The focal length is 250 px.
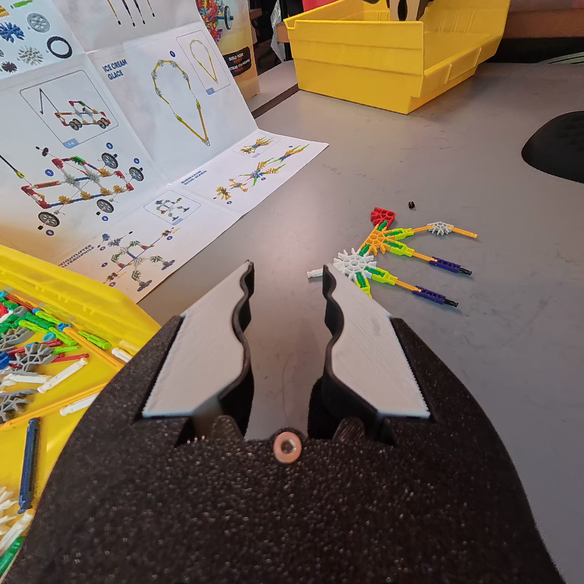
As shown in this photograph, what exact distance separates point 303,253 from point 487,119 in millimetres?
347

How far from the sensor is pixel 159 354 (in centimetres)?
7.8

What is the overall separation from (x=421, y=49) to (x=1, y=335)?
1.838ft

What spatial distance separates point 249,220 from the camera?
0.940 ft

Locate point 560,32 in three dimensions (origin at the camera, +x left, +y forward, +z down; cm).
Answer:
(-43.0, 39.2, -41.6)

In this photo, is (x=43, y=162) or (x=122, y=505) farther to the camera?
(x=43, y=162)

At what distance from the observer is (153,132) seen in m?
0.326

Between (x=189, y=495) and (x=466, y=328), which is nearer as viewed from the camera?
(x=189, y=495)

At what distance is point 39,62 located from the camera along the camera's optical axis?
237 millimetres

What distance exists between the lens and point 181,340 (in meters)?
0.084

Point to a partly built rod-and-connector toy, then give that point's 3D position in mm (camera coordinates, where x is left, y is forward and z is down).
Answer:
(377, 240), at (-80, 231, -48)

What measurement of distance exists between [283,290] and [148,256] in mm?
165

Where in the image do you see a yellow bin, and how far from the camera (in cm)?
[379,63], 36.4 cm

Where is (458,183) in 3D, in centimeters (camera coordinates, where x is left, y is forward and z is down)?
(-18.6, 27.3, -12.1)

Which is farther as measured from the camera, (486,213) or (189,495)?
(486,213)

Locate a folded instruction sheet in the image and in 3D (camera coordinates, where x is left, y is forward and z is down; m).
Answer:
(142, 142), at (0.195, 0.320, -0.195)

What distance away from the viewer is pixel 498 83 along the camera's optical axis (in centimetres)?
40.6

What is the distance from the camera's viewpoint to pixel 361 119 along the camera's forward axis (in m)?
0.400

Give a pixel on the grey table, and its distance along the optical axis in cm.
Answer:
(474, 363), 16.4 cm

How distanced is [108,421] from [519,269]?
27.4cm

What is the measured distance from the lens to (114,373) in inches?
7.55
